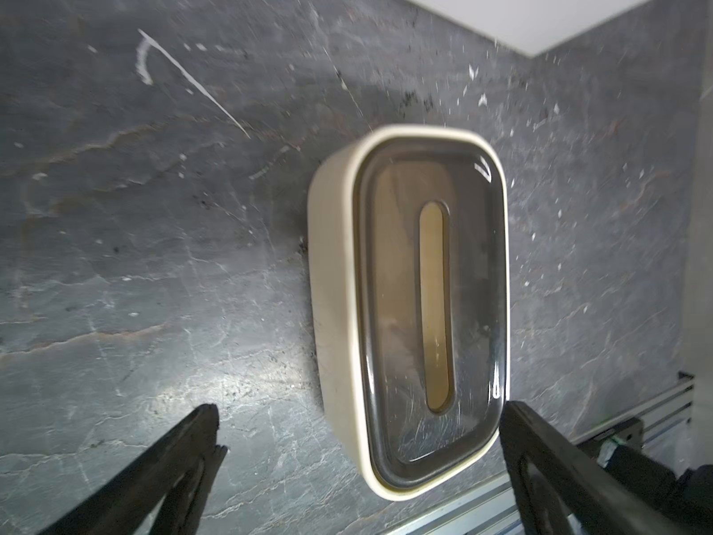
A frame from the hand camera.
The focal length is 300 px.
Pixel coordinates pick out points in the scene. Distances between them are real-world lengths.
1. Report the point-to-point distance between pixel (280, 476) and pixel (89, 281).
Around 16.8 centimetres.
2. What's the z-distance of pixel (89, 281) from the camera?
Pixel (89, 281) sits about 16.1 centimetres away.
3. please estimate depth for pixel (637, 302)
It's roughly 42.6 centimetres from the lens.
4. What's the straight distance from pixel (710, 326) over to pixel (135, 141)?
The distance is about 84.0 centimetres.
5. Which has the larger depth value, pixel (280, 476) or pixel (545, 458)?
I think pixel (280, 476).
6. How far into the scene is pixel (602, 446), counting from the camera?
Close to 39.7 centimetres.
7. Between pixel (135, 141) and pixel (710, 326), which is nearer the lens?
It looks like pixel (135, 141) is nearer.
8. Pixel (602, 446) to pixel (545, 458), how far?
Best guess: 46.2 centimetres.
